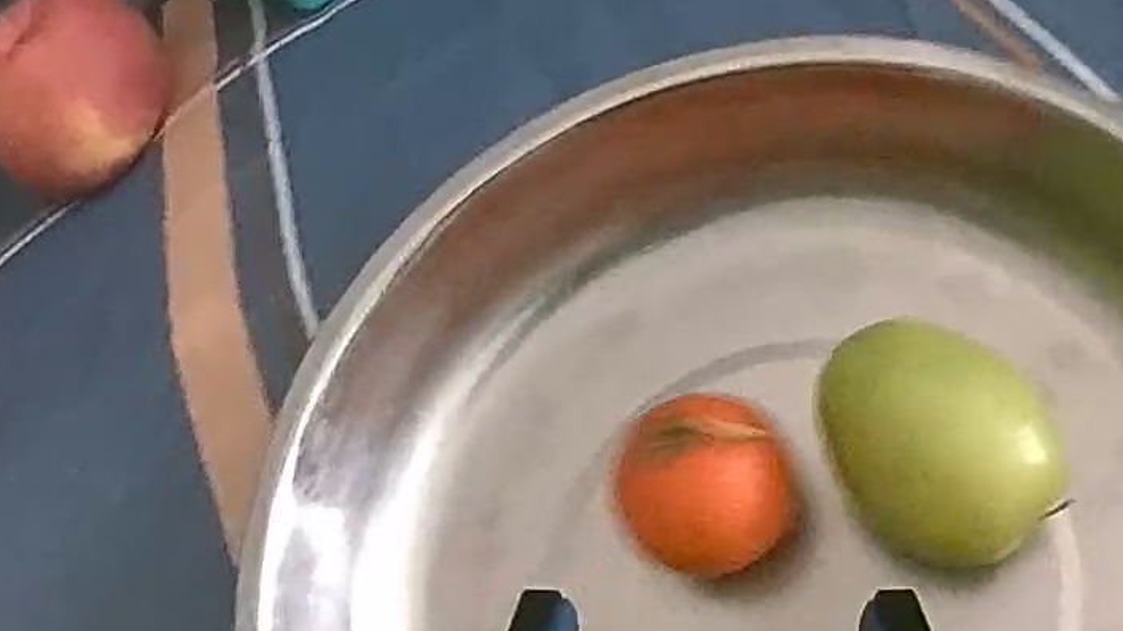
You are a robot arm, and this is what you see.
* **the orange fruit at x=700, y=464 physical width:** 0.032 m.
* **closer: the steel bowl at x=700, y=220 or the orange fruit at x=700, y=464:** The orange fruit.
